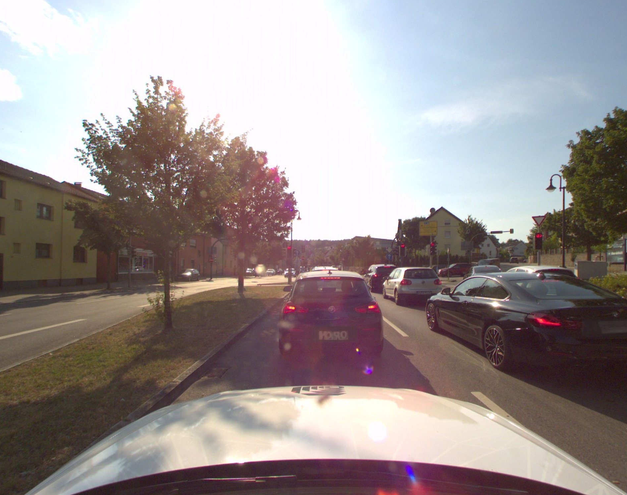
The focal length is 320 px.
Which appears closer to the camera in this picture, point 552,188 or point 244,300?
point 244,300

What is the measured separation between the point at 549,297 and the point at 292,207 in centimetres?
1364

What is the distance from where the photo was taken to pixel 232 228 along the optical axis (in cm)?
1768

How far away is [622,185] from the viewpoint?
520 inches

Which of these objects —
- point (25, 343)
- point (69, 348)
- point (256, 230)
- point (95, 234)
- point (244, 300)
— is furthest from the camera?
point (95, 234)

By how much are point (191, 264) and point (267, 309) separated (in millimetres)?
41636

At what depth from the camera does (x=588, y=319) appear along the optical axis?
147 inches

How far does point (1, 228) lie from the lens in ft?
64.9

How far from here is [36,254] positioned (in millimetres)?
22285

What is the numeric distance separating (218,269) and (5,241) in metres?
41.9

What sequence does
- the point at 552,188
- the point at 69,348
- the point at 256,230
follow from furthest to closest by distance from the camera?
the point at 552,188, the point at 256,230, the point at 69,348

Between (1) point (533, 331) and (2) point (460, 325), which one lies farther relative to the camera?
(2) point (460, 325)

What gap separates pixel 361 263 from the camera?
67596mm

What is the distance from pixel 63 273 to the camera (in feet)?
80.0

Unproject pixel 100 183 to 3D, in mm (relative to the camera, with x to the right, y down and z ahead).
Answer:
(-3888, -1148, 5927)

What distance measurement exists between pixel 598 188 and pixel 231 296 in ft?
53.3

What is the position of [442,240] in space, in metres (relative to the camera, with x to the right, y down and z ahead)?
(27.38, -1.31, 68.48)

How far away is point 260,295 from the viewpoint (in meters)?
16.4

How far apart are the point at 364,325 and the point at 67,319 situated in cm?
962

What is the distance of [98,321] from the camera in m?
9.05

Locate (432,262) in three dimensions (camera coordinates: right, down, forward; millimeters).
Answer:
(20322, 2574, 54927)

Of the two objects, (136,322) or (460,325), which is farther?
(136,322)

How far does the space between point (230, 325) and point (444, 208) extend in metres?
68.8
